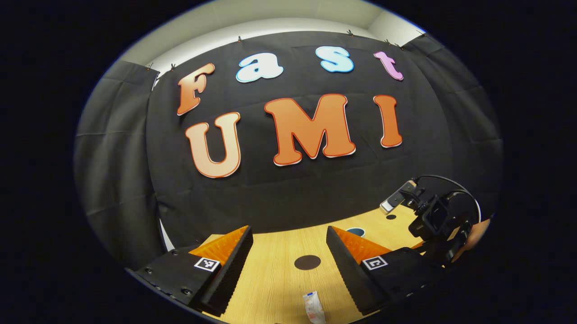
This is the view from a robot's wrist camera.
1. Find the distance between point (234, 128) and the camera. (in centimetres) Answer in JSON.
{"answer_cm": 59.4}
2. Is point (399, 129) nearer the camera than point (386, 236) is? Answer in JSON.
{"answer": false}
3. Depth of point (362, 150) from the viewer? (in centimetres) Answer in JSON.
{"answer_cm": 60.4}
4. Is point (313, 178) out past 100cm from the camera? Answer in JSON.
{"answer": false}
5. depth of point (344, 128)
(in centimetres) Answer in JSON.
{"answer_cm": 58.9}
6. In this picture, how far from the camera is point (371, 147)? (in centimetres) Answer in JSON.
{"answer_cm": 60.0}
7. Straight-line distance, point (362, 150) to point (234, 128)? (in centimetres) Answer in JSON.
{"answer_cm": 59.3}
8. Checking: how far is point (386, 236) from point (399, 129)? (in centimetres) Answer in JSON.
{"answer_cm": 59.9}
